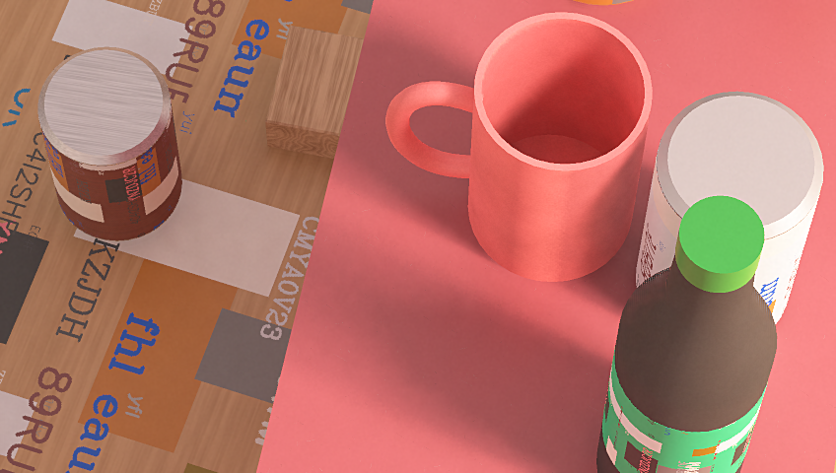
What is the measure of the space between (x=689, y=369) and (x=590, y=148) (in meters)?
0.228

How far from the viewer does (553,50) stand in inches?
49.66

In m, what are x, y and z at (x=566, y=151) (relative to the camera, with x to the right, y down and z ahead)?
(0.065, -0.037, 1.330)

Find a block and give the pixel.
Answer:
[312, 91]

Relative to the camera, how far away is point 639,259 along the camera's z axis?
1.284m

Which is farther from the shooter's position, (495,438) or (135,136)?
(135,136)

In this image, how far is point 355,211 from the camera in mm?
1322

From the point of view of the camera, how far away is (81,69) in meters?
1.700

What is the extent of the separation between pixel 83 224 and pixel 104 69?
10.8 cm

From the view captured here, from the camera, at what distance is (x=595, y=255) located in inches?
50.98

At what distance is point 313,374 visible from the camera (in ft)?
4.231

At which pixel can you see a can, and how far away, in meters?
(110,143), 1.681 meters

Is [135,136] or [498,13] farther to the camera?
[135,136]

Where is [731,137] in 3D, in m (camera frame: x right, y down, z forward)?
(0.124, -0.039, 1.201)

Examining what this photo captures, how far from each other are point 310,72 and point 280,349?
0.166 meters

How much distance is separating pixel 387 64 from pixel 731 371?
291 millimetres

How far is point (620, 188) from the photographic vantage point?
124.7 cm

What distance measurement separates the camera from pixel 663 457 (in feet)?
3.894

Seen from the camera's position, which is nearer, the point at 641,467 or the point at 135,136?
the point at 641,467
